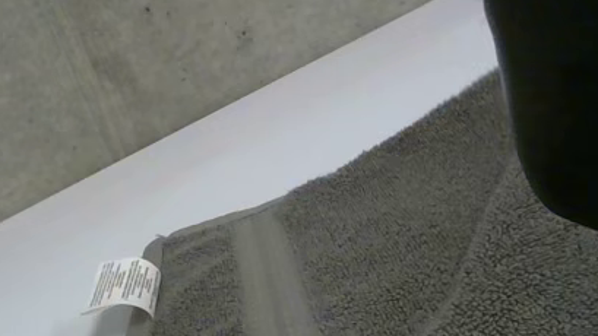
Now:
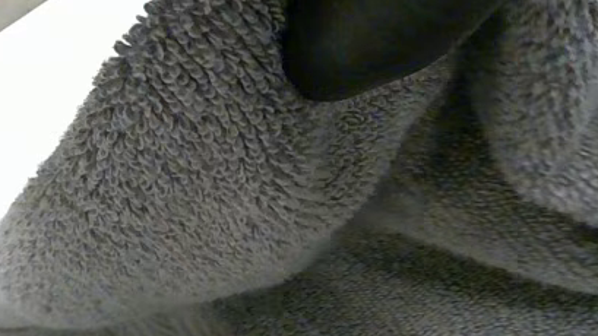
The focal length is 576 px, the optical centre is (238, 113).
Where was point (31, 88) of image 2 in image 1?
[83, 254]
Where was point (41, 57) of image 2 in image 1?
[100, 221]
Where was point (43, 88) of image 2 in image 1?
[94, 255]
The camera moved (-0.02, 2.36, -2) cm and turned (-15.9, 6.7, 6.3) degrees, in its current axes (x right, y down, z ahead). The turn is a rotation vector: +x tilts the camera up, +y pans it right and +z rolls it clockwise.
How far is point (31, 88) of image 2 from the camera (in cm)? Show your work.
In image 1: (83, 254)
Lens distortion: small
Corrected for the turn = (83, 254) rotated by (15.9, -6.7, -6.3) degrees = (22, 114)
Disparity in y = 114 - 88 = 26 px
Pixels from centre = 114 - 113 = 1 px
Depth = (focal length * move down - pixels from centre * move ahead) / disparity = (576 * 2.36 - 1 * (-2)) / 26 = (1359.36 - (-2)) / 26 = 1361.36 / 26 = 52.4 cm
